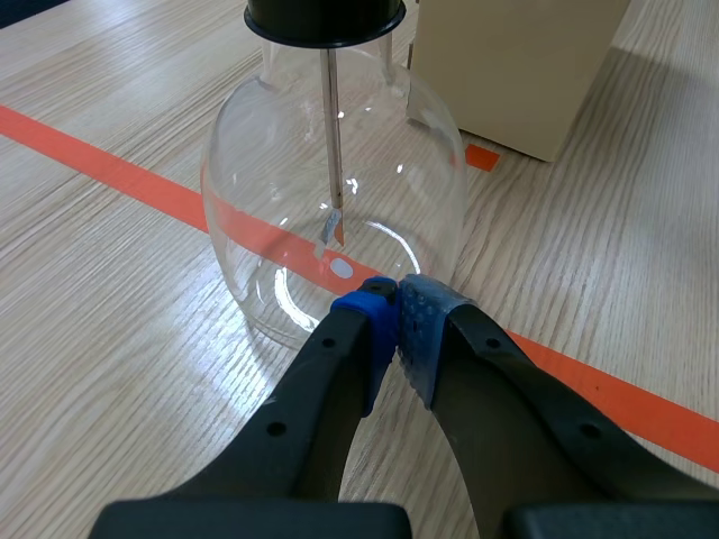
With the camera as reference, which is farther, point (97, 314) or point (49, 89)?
point (49, 89)

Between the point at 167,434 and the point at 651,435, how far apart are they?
178mm

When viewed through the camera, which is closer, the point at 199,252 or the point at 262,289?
the point at 262,289

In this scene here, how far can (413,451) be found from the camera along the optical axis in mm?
158

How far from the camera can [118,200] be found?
0.23 meters

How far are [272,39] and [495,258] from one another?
147 mm

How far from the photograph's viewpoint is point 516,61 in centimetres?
22.6

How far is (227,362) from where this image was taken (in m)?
0.18

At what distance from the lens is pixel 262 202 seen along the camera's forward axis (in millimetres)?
128

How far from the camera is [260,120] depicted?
0.393 ft

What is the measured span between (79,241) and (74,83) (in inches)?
6.25

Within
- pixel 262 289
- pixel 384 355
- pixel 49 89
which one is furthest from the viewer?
pixel 49 89

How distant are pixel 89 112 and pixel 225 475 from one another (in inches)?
11.95

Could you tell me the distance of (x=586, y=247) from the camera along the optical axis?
0.715ft

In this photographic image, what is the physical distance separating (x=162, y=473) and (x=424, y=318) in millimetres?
111

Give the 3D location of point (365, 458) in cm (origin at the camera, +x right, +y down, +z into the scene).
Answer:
(0.1, 6.4, 15.6)

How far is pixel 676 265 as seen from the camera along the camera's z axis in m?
0.21

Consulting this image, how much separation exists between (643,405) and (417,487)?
94 millimetres

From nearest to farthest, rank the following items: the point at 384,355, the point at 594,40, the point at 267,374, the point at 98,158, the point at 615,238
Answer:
the point at 384,355, the point at 267,374, the point at 594,40, the point at 615,238, the point at 98,158

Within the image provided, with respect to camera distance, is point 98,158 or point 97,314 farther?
point 98,158

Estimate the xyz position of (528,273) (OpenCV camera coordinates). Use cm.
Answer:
(7.8, -0.2, 20.8)

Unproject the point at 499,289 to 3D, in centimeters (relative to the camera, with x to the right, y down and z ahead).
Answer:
(6.3, 0.5, 20.2)

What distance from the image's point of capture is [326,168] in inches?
4.78
